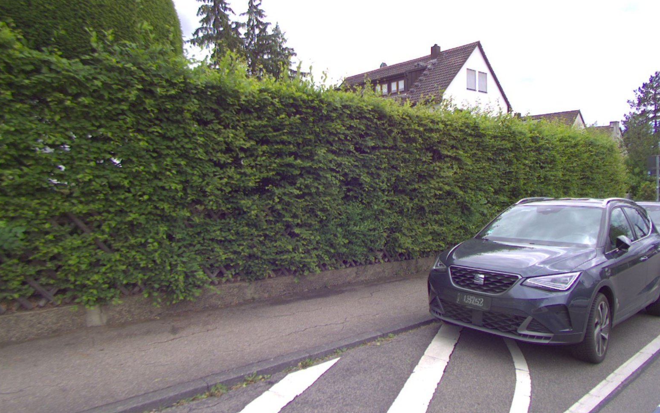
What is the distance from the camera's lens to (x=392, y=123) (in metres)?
6.94

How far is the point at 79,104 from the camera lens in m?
4.07

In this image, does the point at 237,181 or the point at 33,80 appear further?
the point at 237,181

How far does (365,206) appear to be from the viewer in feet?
22.7

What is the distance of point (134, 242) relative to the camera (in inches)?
181

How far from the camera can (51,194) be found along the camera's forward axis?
13.5ft

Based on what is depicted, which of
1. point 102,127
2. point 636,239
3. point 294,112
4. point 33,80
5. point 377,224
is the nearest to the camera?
point 33,80

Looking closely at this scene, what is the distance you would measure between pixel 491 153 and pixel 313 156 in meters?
4.64

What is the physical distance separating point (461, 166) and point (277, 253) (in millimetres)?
4549

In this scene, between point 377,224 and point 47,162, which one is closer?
point 47,162

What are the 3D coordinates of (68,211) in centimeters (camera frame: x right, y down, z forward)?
(-256, 4, 415)

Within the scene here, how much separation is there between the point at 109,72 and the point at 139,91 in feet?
1.04

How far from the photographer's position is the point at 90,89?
4.01 meters

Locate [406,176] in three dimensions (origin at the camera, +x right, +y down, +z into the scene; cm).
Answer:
(132, -50, 727)

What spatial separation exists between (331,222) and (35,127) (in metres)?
3.73

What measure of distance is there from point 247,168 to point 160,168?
1103mm

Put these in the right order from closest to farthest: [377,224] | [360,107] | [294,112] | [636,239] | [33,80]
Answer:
[33,80], [636,239], [294,112], [360,107], [377,224]

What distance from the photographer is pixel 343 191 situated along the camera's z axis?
675cm

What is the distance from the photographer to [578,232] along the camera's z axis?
251 inches

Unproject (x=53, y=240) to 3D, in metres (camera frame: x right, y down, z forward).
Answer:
(-2.71, 0.31, 4.18)

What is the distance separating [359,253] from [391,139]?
1854 mm

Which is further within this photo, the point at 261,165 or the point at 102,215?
the point at 261,165

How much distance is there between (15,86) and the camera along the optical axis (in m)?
3.72
